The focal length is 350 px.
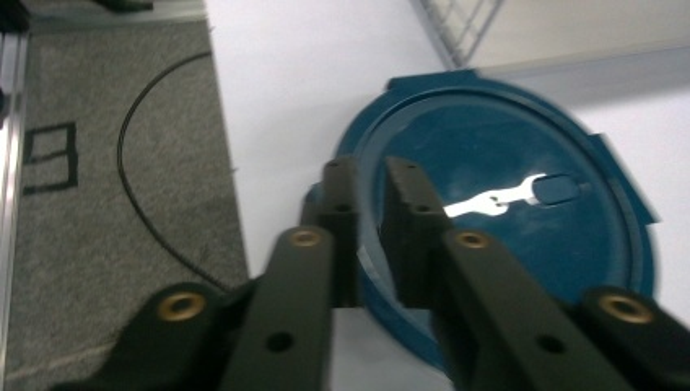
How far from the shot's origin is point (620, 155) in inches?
10.30

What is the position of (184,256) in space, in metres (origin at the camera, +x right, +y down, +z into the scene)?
(-0.407, 0.154, 0.892)

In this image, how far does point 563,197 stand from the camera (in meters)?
0.165

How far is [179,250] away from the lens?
898 millimetres

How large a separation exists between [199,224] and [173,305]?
941 millimetres

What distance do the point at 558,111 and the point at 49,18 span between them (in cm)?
154.3

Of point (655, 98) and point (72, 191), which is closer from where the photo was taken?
point (655, 98)

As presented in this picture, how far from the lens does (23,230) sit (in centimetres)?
88.2

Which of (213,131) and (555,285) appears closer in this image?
(555,285)

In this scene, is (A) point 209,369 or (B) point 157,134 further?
(B) point 157,134

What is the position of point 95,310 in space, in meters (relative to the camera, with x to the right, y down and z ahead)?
(-0.586, 0.268, 0.821)

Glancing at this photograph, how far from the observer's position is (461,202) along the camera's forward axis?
16.3 cm

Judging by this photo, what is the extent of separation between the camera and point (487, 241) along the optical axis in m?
0.076

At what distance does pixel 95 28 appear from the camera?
115.8cm

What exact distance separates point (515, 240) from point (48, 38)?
1504 mm

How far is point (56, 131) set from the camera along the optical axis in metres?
0.999

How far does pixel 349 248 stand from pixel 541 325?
45 millimetres
